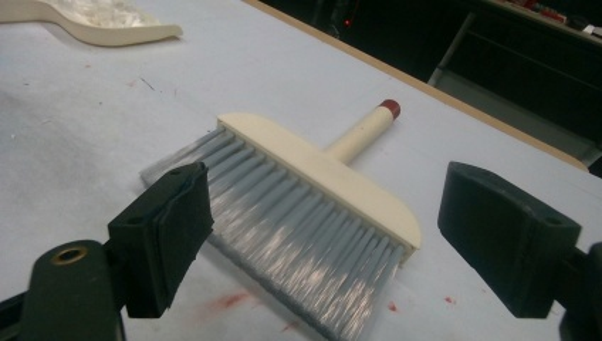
In three-dimensional space, how far apart are the brush at (x=313, y=159) and point (x=368, y=58)? Reply in plain English. -> My estimate is 0.383 meters.
what depth is the brush at (x=313, y=159) at
Reply in plain English. -> It's about 0.213 meters away.
Find the distance between point (x=560, y=174) and point (x=486, y=245). Reply in plain English. -> Approximately 0.363 meters.
